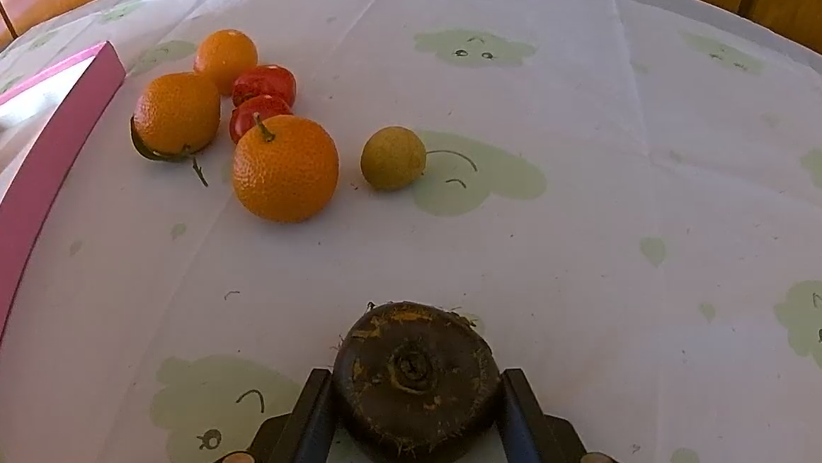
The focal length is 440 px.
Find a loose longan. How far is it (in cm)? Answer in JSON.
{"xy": [394, 158], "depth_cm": 15.4}
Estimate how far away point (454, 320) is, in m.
0.114
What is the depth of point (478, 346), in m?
0.109
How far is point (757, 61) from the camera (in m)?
0.236
